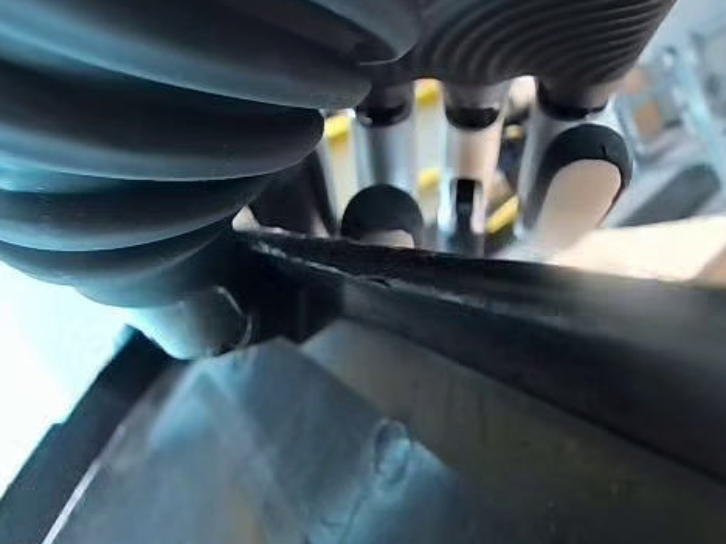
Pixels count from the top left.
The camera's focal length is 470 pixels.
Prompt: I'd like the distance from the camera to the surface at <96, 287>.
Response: 0.075 m

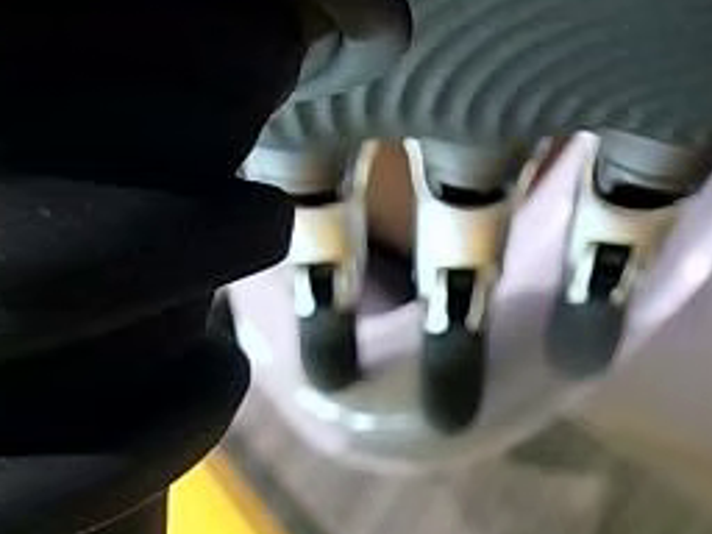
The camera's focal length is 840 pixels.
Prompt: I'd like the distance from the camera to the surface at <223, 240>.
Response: 0.063 m

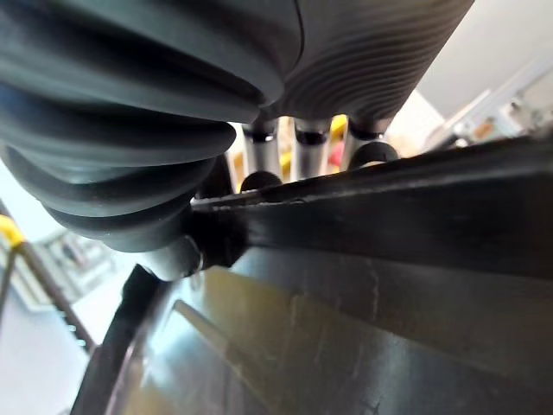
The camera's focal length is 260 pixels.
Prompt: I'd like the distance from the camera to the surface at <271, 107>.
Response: 0.084 m

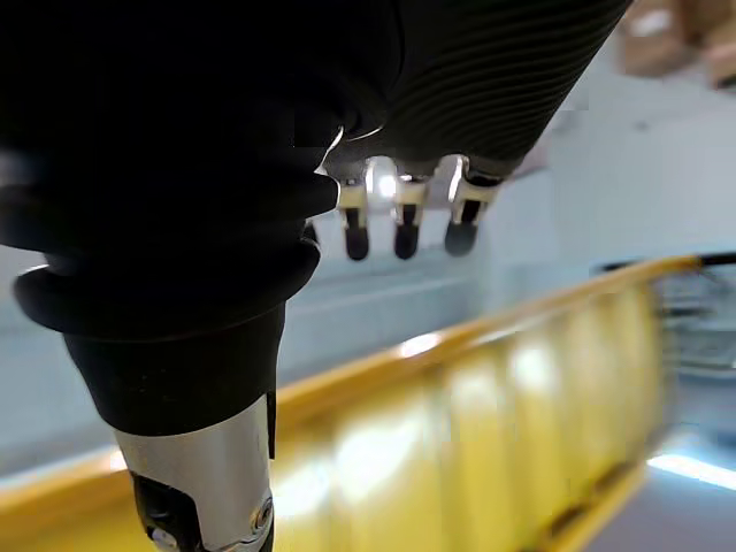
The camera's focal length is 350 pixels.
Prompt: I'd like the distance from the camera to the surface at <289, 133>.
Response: 0.054 m

